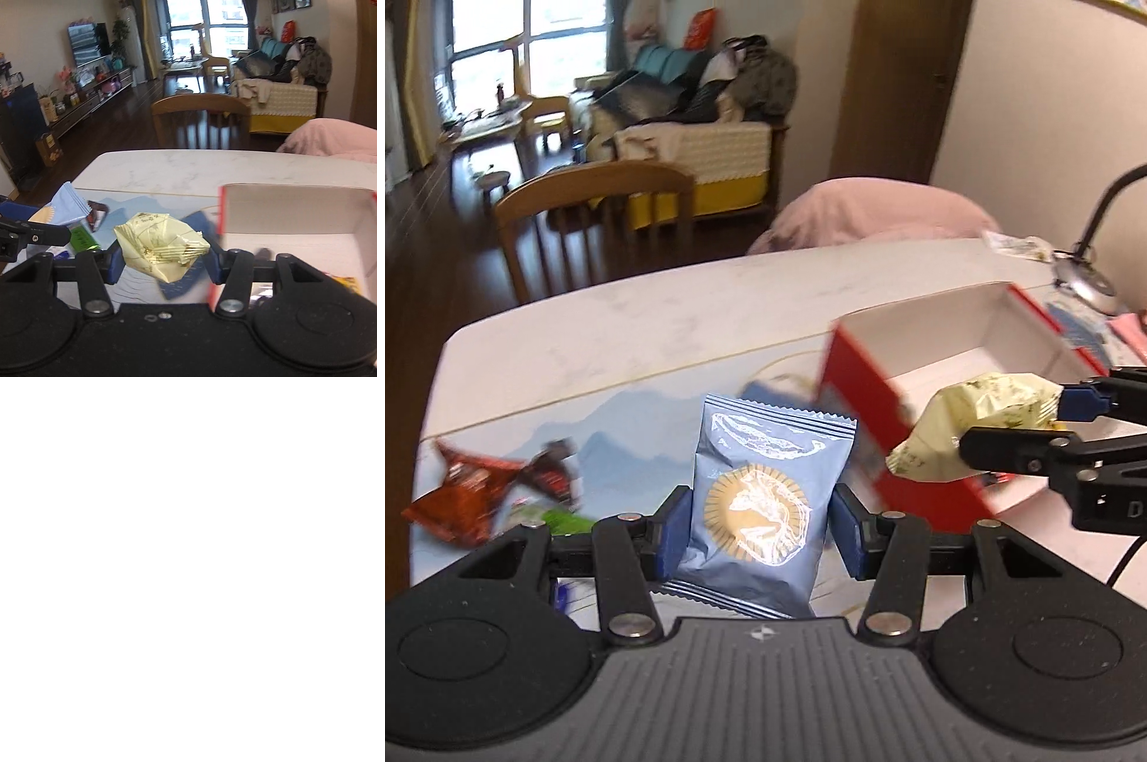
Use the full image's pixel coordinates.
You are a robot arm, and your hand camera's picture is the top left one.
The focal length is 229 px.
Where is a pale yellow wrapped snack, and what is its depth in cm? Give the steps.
Pixel: (163, 242)
Edges: (143, 273), (172, 217)
Apparent span = sqrt((172 - 143)^2 + (273 - 217)^2) = 63 px
Physical span: about 3.5 cm
Depth = focal length * physical span / apparent span = 229 * 3.5 / 63 = 12.7 cm
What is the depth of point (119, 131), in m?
2.66
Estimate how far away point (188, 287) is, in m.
0.32
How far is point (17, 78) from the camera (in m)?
1.86
